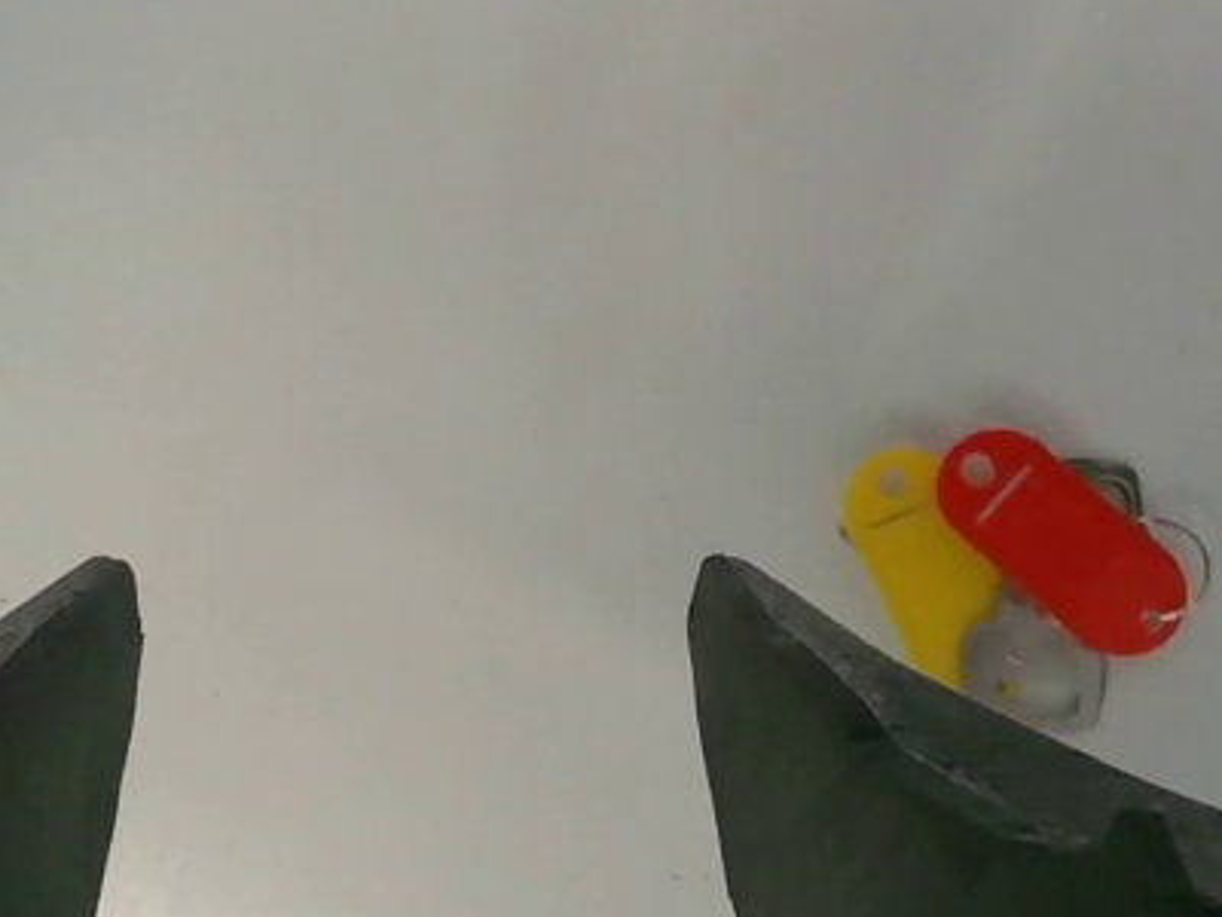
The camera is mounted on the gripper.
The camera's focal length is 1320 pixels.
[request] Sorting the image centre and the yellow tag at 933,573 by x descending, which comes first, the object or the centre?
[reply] The object.
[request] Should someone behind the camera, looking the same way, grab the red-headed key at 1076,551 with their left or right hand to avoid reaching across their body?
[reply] Right.
